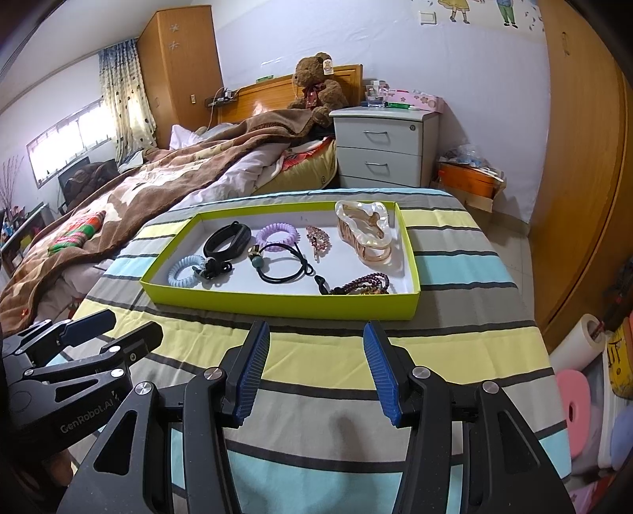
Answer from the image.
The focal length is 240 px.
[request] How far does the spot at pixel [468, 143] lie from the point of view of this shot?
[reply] About 97.8cm.
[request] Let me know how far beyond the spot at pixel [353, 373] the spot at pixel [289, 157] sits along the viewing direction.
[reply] About 77.9cm.
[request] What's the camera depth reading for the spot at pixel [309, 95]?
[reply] About 103.7cm.
